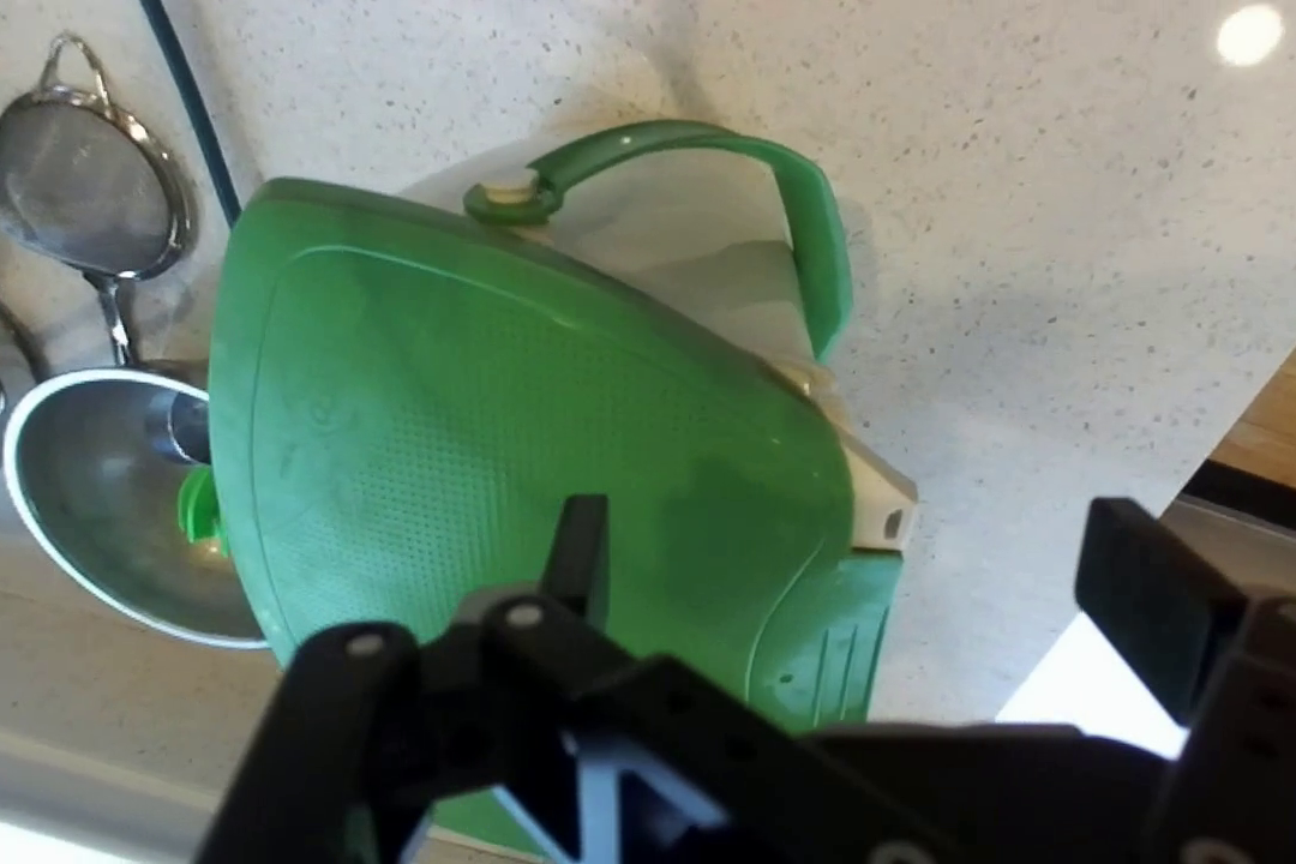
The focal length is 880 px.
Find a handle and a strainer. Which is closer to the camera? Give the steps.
Handle: at (517, 199), depth ~ 23.1 cm
Strainer: at (90, 190), depth ~ 44.7 cm
Comparison: 23.1 < 44.7
Closer to the camera: handle
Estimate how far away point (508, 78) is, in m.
0.410
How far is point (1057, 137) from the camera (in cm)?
39.4
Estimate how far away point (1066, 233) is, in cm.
41.7
